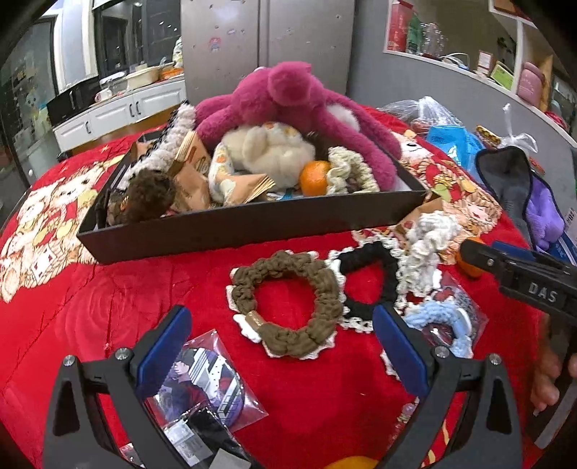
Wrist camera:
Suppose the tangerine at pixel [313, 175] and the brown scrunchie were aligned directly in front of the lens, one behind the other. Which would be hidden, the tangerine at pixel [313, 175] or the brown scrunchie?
the tangerine
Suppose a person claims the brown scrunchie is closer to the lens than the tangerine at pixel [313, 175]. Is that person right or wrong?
right
